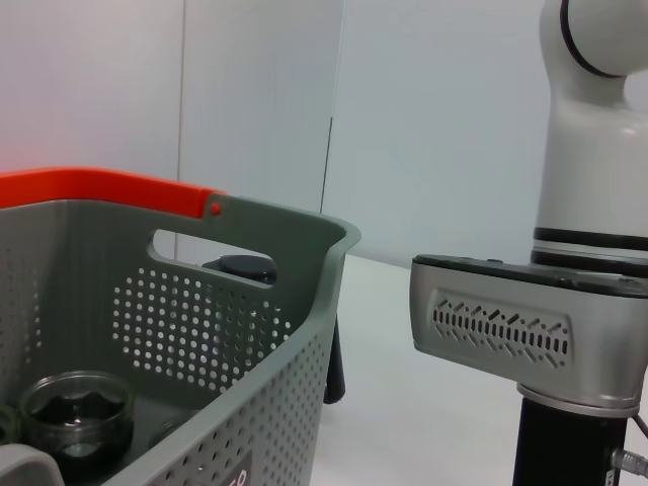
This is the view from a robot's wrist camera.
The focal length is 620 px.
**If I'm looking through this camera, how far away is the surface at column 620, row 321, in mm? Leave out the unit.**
249

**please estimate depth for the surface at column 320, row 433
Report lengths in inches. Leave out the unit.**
19.9

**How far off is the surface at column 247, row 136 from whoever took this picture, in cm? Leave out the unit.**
74.1

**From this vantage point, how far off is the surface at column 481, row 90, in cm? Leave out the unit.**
85.4

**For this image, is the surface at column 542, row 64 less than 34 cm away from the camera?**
No.

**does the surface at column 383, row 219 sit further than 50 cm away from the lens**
Yes.

